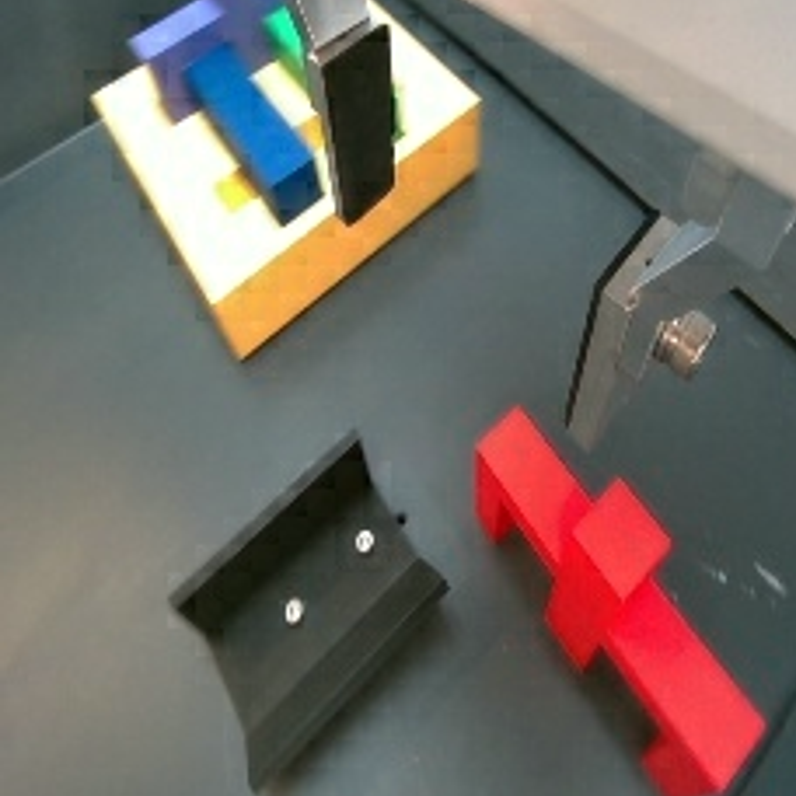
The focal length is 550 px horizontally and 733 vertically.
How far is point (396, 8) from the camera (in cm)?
57.3
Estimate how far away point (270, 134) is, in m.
0.38
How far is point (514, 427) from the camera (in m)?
0.29
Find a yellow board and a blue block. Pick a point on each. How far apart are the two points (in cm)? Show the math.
Yellow board: pixel (256, 274), depth ~ 36.8 cm
Blue block: pixel (274, 158), depth ~ 36.7 cm
Difference across the image ~ 6.0 cm
Depth difference = 36.8 - 36.7 = 0.1 cm
Total distance = sqrt(difference across the image**2 + depth difference**2) = sqrt(6.0**2 + 0.1**2) = 6.0 cm
